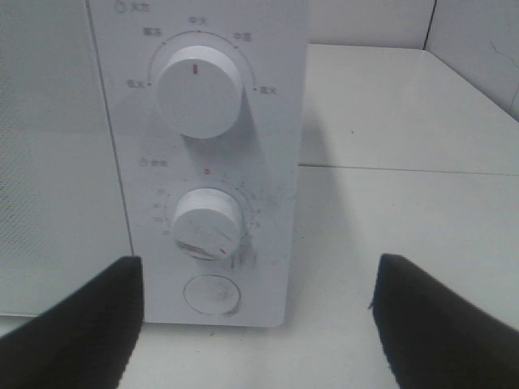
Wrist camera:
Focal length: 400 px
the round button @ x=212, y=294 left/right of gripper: left
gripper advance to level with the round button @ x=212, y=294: 4.6in
